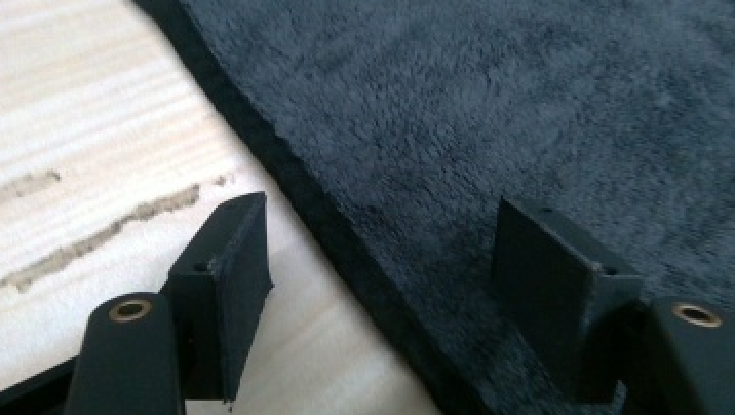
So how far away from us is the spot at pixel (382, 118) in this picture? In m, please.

It's about 0.119 m away.

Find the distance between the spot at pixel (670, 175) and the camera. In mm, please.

123 mm or so.

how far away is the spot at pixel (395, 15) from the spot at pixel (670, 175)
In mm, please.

Close to 95 mm.

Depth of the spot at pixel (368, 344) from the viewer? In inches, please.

4.2 in from the camera.

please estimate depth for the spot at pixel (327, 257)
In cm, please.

Approximately 11.5 cm.

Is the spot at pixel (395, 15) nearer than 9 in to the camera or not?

Yes.

